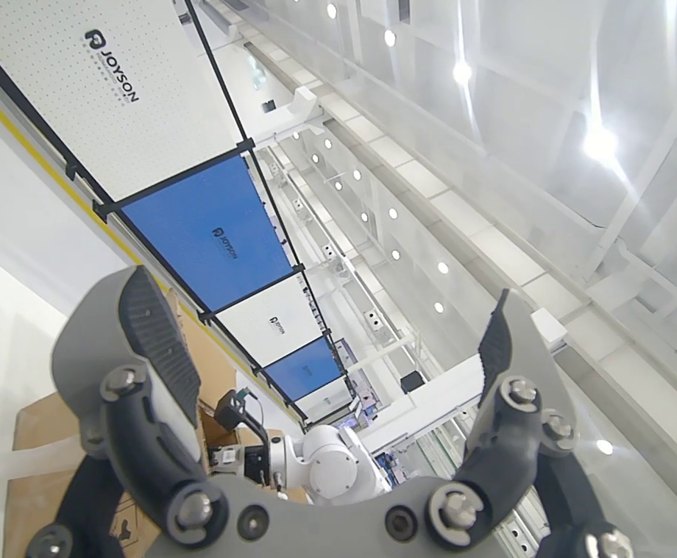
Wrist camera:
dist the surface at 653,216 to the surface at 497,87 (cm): 229.7
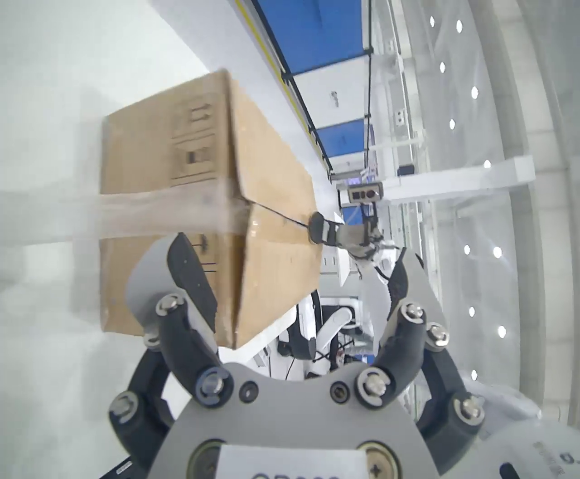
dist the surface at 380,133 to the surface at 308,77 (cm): 330.2
